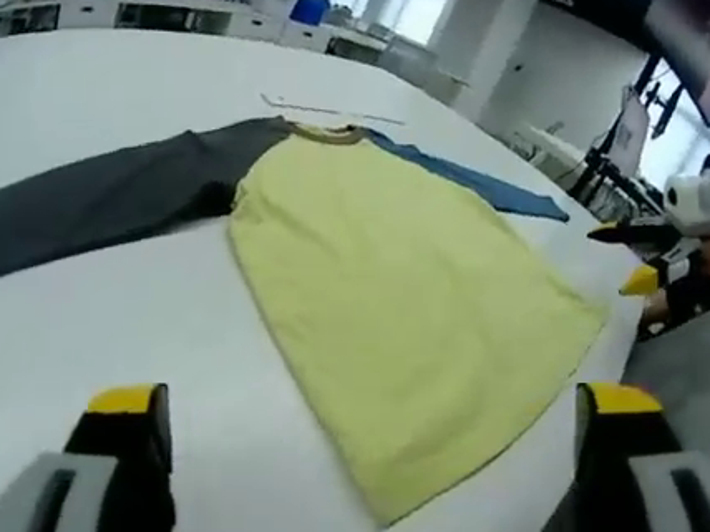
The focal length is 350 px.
In camera coordinates, the spot at [437, 32] has a depth of 176 inches.
Of the spot at [193, 2] and the spot at [223, 337], the one with the larger depth is the spot at [193, 2].
The vector from the spot at [539, 277] to the spot at [193, 2] has a length of 105 inches.
From the viewpoint of this photo, the spot at [412, 73] is 100 inches away.
